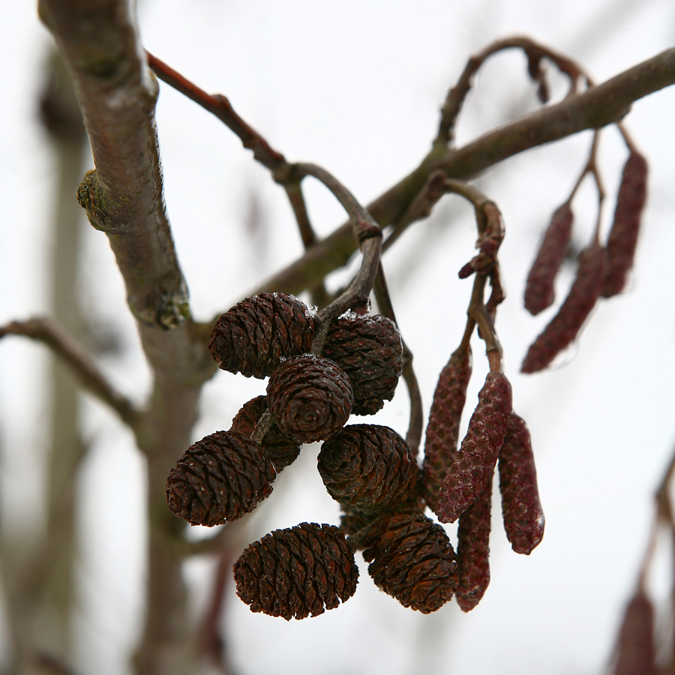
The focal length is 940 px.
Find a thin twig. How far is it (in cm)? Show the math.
Pixel: (408, 364)
Endpoints: (379, 264), (415, 454)
Span in the image = sqrt((415 - 379)^2 + (454 - 264)^2) = 193 px
Actual span ≈ 3.1 cm
Distance = focal length * actual span / span in the image = 940 * 3.1 / 193 = 15.1 cm
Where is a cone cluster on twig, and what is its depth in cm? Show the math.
Pixel: (279, 437)
Endpoints: (295, 617), (306, 307)
Span in the image = sqrt((306 - 295)^2 + (617 - 307)^2) = 310 px
Actual span ≈ 4.3 cm
Distance = focal length * actual span / span in the image = 940 * 4.3 / 310 = 13.0 cm
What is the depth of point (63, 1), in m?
0.108
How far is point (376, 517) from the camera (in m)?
0.139
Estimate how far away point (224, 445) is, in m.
0.126
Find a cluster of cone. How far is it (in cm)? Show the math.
Pixel: (590, 268)
Endpoints: (523, 371), (646, 161)
Span in the image = sqrt((646 - 523)^2 + (371 - 161)^2) = 243 px
Actual span ≈ 4.8 cm
Distance = focal length * actual span / span in the image = 940 * 4.8 / 243 = 18.6 cm
